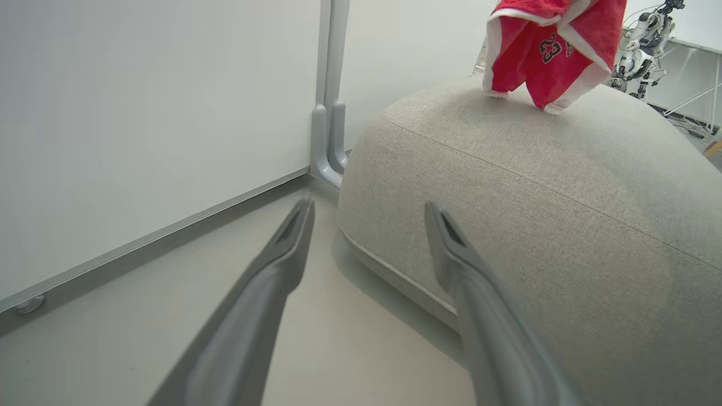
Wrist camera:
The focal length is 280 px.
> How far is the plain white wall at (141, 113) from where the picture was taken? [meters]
0.376 m
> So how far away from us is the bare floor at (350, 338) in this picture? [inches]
18.1 in
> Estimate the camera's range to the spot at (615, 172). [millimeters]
305 mm
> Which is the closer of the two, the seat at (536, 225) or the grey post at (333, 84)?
the seat
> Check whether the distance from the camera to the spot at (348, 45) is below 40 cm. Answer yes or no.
no
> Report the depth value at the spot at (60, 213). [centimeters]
35.0 cm
